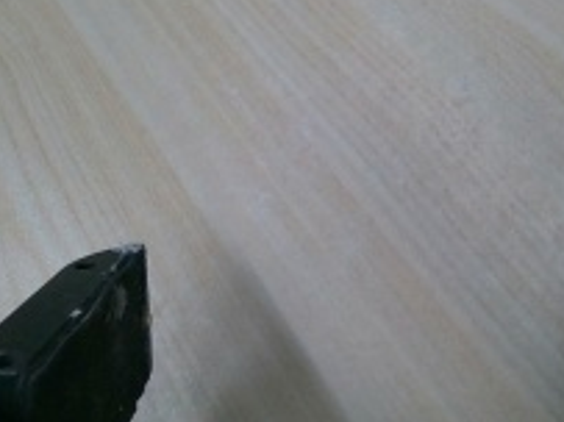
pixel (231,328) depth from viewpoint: 120 millimetres
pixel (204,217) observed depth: 132 millimetres
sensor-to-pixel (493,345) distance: 108 millimetres
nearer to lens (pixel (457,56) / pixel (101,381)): pixel (101,381)
